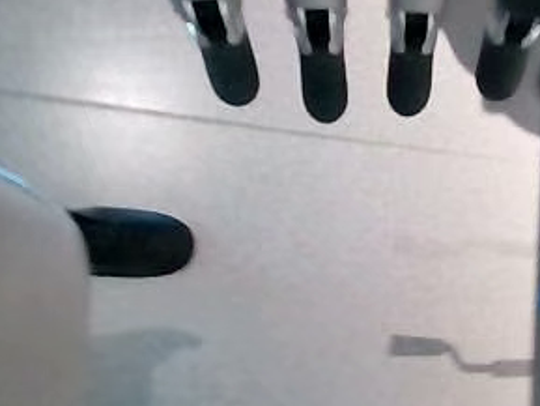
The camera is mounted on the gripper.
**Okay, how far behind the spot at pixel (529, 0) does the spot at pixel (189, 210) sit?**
55.5 centimetres

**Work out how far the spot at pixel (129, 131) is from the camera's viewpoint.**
65.7 centimetres

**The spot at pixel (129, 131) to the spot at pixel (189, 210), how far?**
9.4 centimetres

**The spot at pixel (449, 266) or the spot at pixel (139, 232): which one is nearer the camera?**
the spot at pixel (139, 232)

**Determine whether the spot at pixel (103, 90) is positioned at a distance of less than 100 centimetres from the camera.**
yes

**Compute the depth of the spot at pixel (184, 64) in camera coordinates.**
68.0 centimetres

